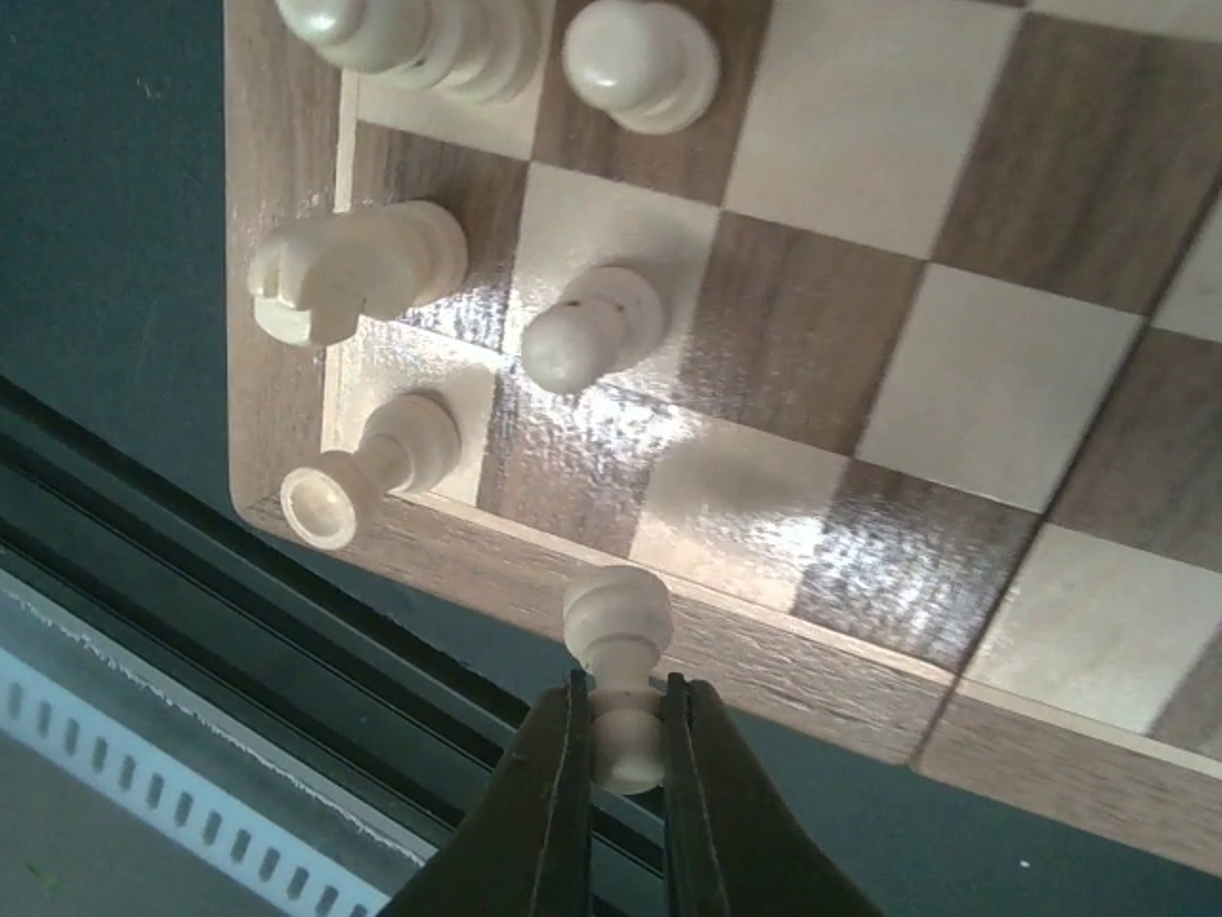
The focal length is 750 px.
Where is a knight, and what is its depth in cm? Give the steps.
Position in the image: (354, 268)
Endpoints: (346, 212), (367, 315)
Apparent size = √((367 - 346)² + (315 - 212)²) = 105 px
Physical size ≈ 1.4 cm
Distance = focal length · physical size / apparent size = 750 · 1.4 / 105 = 10.0 cm
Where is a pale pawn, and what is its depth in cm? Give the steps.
Position in the image: (617, 660)
Endpoints: (613, 566), (631, 794)
Apparent size = √((631 - 613)² + (794 - 566)²) = 229 px
Physical size ≈ 2.9 cm
Distance = focal length · physical size / apparent size = 750 · 2.9 / 229 = 9.5 cm
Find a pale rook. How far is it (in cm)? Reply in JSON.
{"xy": [363, 478], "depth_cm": 11.1}
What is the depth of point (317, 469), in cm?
10.7
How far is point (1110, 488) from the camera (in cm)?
10.6
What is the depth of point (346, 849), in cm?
22.6
